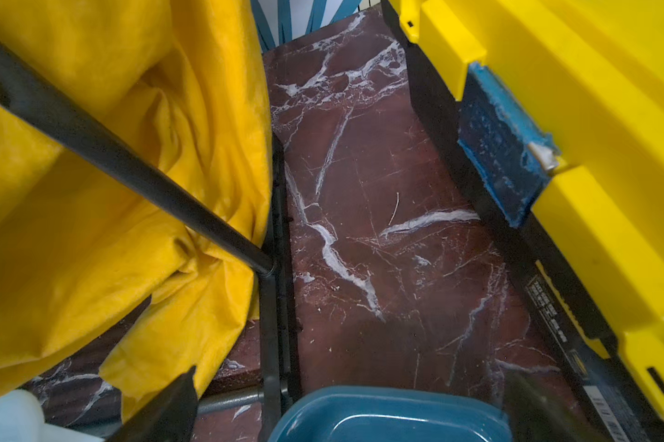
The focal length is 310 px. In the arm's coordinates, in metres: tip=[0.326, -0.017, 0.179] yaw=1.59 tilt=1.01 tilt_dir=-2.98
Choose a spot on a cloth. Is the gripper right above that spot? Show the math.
Cloth: at (44, 250)
Spot straight below the gripper: (389, 395)
Offset right in the picture ≈ -0.180 m
Offset up in the picture ≈ 0.065 m
Picture right, in the arm's axes = (cos(yaw), sin(yaw)) = (cos(1.59), sin(1.59)) = (-0.019, 1.000)
Picture up, in the arm's axes = (-sin(yaw), cos(yaw)) = (-1.000, -0.019)
Move = offset right * picture right + offset up * picture up = -0.180 * (-0.019, 1.000) + 0.065 * (-1.000, -0.019) = (-0.062, -0.181) m
Target = tip + move = (0.326, -0.017) + (-0.062, -0.181) = (0.264, -0.198) m
Length of the move = sqrt((-0.062)^2 + (-0.181)^2) = 0.191 m
Lined up (within 0.02 m)? 0.191 >= 0.02, so no
